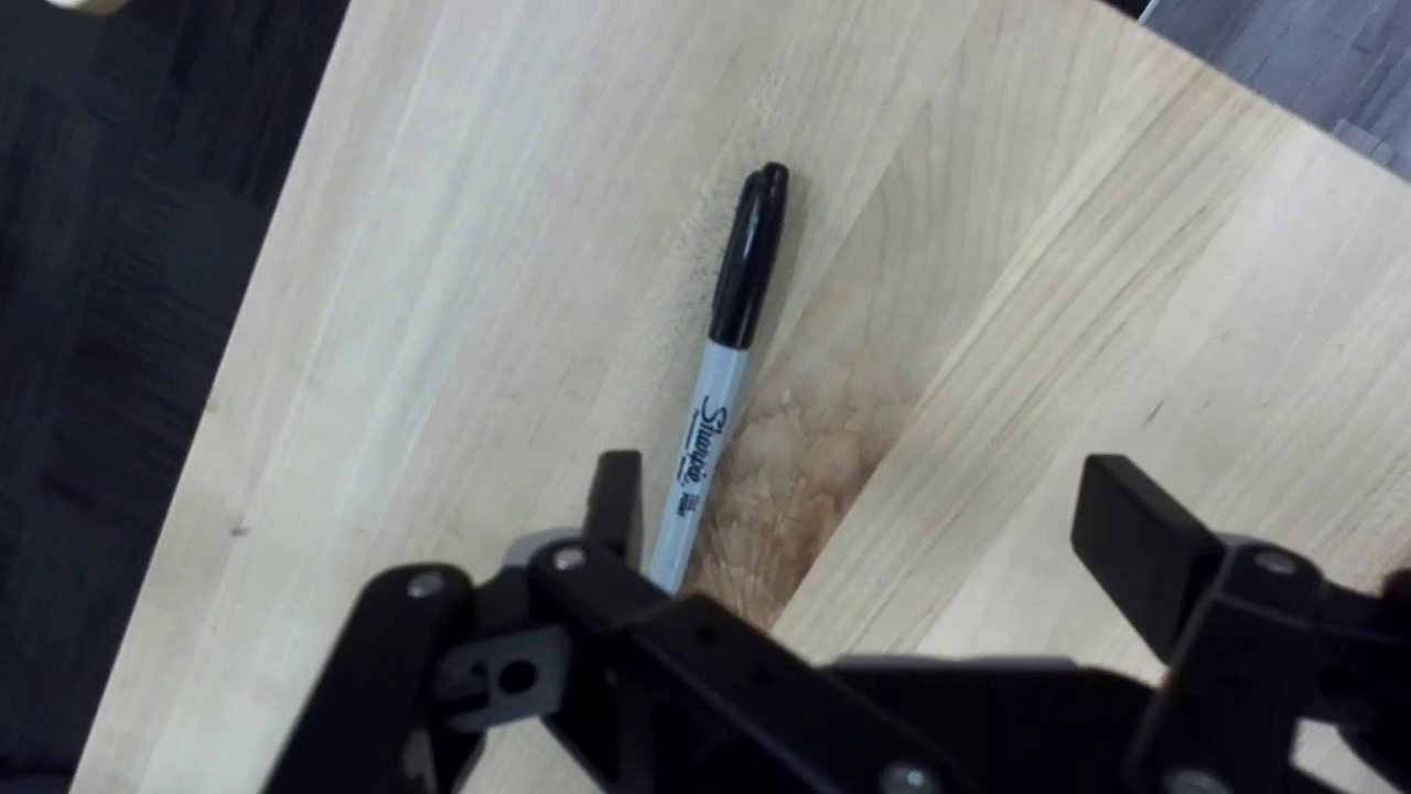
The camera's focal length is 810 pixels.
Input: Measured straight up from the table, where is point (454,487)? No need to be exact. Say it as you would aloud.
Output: zero inches
